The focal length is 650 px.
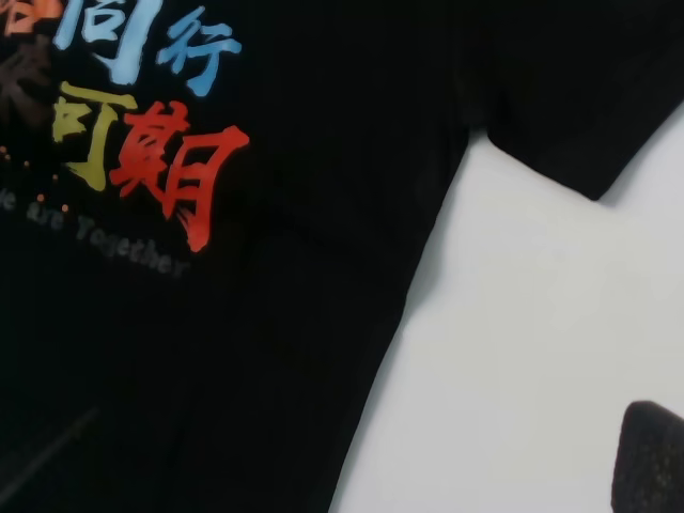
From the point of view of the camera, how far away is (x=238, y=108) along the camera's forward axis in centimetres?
33.5

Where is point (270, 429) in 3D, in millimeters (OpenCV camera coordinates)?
(-37, 85, 325)

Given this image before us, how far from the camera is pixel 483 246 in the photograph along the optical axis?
0.308 metres

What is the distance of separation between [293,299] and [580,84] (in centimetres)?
16.9

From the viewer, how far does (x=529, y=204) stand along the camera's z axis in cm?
30.4

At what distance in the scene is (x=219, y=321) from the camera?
333 millimetres

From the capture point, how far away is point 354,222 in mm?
320

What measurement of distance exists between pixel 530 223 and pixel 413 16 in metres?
0.115

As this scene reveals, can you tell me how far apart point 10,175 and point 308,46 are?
0.181 meters

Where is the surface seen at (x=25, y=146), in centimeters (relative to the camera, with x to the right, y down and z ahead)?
(-17.5, -6.1, 36.1)

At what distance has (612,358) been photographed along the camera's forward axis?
0.968 feet

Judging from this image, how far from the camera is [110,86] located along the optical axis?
0.350 m

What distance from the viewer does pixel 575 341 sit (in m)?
0.298

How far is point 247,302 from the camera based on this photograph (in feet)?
1.083

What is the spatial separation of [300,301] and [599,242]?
0.143 metres

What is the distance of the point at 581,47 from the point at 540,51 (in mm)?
18

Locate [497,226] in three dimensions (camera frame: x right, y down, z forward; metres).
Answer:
(0.072, -0.015, 0.307)

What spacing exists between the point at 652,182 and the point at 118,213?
26.3 cm
